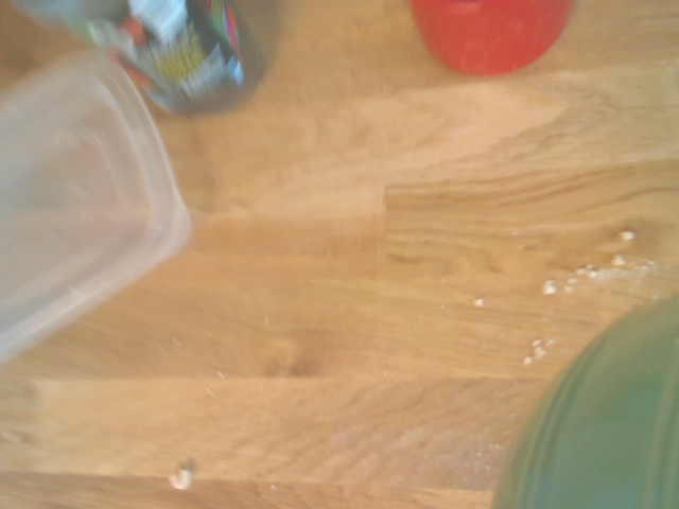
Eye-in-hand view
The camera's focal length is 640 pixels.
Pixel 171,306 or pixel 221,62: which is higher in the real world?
pixel 221,62
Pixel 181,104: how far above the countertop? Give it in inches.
1 inch
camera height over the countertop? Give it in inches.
13 inches
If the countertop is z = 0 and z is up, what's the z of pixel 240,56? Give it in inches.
1 inch
